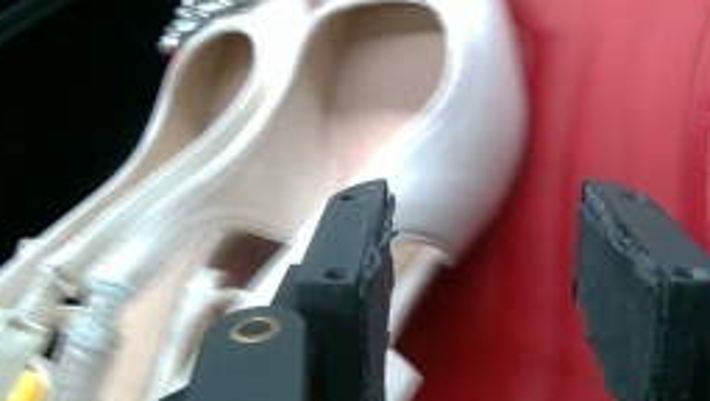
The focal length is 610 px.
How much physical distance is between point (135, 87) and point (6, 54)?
210 mm

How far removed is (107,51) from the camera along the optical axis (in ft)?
3.872

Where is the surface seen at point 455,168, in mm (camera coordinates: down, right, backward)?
(-9, 28, -166)

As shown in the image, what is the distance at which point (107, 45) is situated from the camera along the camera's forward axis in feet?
3.864

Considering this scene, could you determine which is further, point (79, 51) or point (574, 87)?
point (79, 51)

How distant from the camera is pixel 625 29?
0.591 ft

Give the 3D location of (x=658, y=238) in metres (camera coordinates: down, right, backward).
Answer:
(0.005, 0.042, -0.079)

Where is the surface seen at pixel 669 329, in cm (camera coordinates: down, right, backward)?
(1.6, 3.9, -7.1)

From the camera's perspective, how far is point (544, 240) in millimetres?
175

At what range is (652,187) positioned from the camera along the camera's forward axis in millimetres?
160

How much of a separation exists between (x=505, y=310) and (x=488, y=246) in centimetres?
2.1

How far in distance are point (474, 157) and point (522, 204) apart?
28 mm

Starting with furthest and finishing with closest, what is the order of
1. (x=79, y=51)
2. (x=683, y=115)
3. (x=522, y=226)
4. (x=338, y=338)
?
(x=79, y=51)
(x=522, y=226)
(x=683, y=115)
(x=338, y=338)

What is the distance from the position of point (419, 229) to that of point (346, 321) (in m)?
0.091

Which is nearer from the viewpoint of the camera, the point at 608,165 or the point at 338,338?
the point at 338,338

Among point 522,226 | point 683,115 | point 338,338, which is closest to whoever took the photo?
point 338,338

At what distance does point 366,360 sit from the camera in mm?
77

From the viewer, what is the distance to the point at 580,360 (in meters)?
0.159

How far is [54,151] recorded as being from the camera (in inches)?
46.43

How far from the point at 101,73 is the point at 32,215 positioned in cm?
28.9

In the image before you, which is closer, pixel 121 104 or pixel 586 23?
pixel 586 23

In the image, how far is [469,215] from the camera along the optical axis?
171 mm
